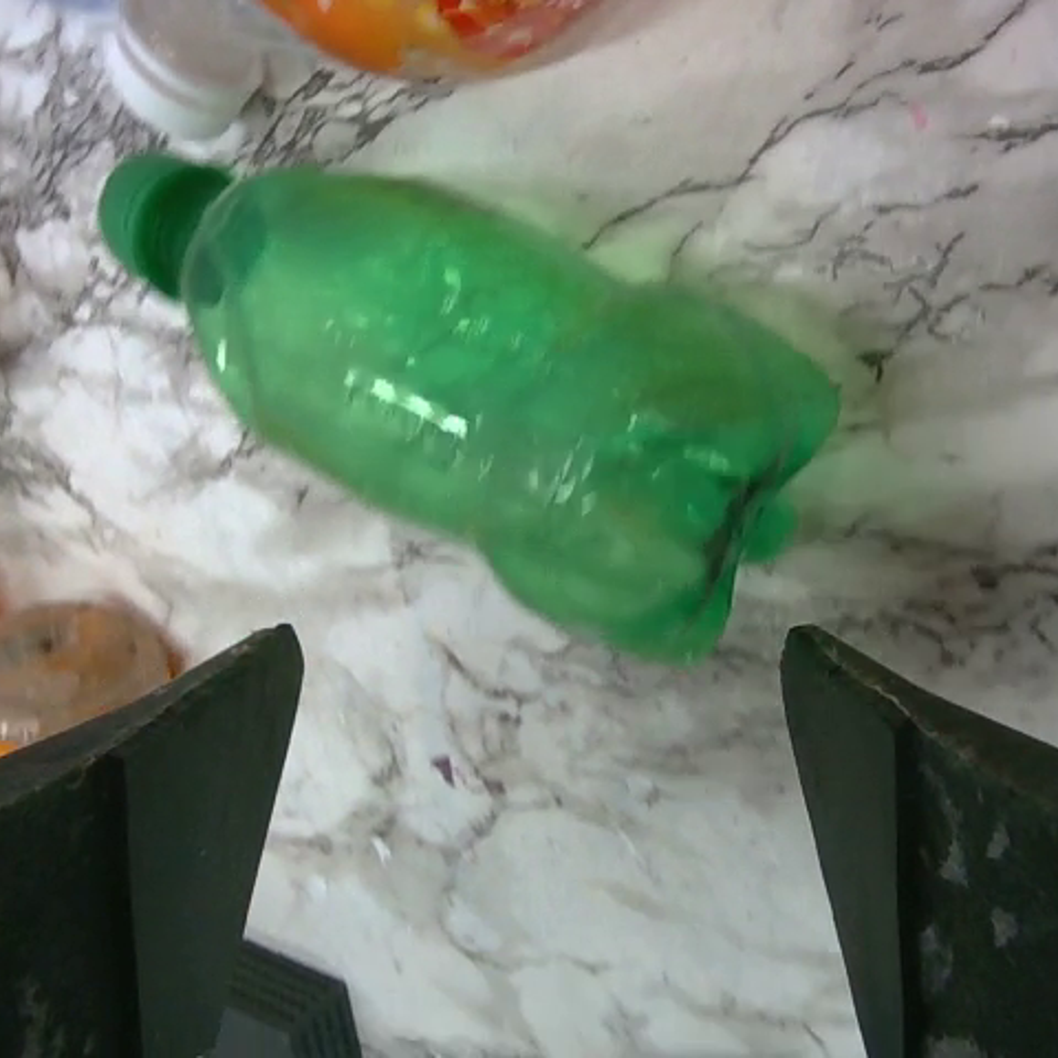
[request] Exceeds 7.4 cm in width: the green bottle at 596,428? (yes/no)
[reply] No
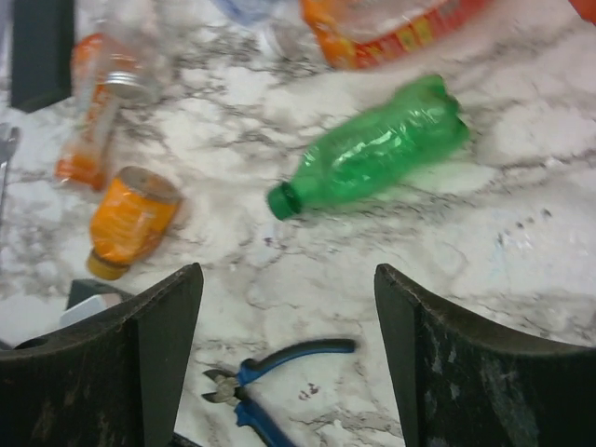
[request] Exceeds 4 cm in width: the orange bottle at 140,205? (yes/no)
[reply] Yes
